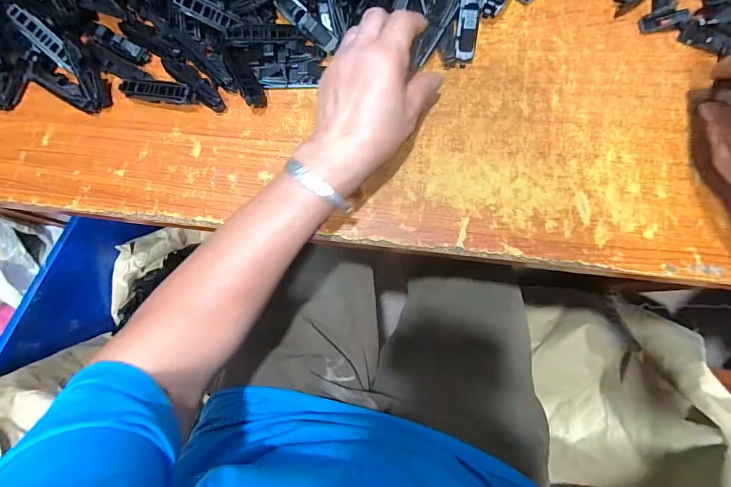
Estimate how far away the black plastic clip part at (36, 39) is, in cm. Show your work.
Opposite edges: (6, 8), (75, 73)
Physical span ≈ 9.3 cm
Span in the image = √((75 − 6)² + (73 − 8)²) = 95 px
Focal length ≈ 390 px
Depth = focal length × physical span / span in the image = 390 × 9.3 / 95 = 38.2 cm
